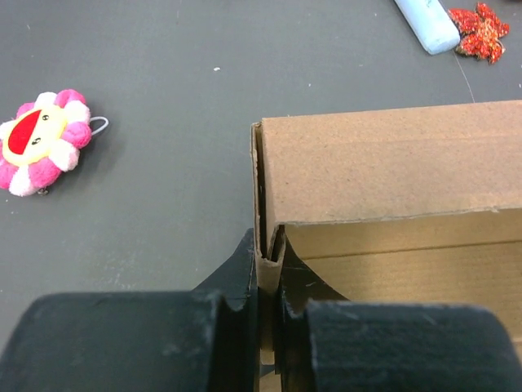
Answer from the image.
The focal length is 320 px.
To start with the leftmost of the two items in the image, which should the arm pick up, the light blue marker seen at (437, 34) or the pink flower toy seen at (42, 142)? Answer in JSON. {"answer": "the pink flower toy"}
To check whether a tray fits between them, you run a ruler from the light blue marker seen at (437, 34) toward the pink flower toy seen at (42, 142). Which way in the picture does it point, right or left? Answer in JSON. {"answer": "left"}
